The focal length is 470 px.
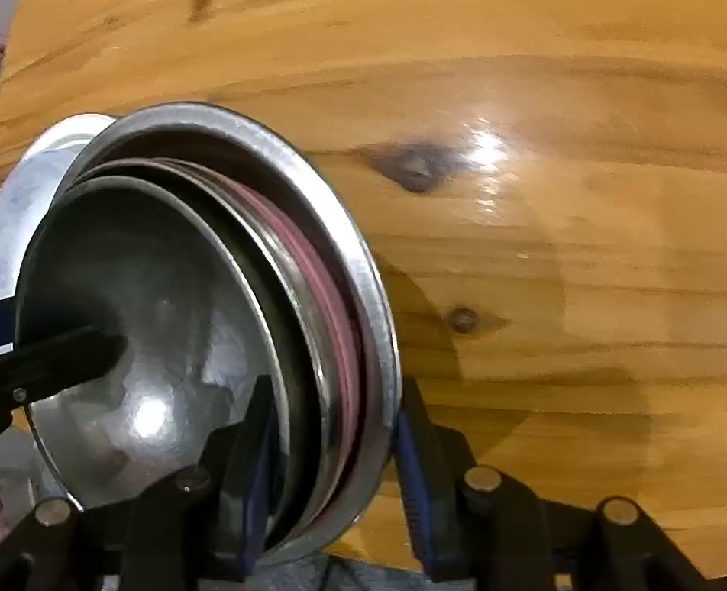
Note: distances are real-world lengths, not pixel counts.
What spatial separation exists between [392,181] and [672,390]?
0.536 ft

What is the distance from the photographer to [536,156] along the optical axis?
7.49 inches

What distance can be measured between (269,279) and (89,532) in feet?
0.21

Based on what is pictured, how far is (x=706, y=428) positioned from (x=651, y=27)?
0.19m

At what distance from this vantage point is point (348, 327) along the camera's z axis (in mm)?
108

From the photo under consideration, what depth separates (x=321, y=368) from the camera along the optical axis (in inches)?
3.89

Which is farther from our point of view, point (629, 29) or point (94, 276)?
point (629, 29)

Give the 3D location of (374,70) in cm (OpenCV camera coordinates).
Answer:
(0.7, -11.1, 21.2)

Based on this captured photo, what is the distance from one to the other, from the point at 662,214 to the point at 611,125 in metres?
0.05

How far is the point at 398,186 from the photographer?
8.31 inches

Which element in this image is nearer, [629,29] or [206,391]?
[206,391]

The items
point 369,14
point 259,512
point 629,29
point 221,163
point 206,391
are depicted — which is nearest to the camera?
point 259,512

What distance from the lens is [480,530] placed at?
0.07m

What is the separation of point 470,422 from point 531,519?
139mm

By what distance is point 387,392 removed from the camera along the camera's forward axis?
10.9 cm

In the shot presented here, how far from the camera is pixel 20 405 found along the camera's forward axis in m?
0.12

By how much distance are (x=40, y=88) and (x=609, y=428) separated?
473mm

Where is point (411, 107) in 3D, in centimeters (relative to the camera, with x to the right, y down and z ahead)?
(2.3, -8.8, 20.7)

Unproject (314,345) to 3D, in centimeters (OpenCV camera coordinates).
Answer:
(-1.0, 1.1, 9.8)

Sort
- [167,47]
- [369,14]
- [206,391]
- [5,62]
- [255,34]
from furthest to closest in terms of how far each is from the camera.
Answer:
[5,62] > [167,47] > [255,34] > [369,14] > [206,391]

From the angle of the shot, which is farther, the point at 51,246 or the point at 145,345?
the point at 145,345

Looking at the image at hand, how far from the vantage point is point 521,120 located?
0.628ft

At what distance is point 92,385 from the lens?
144 mm
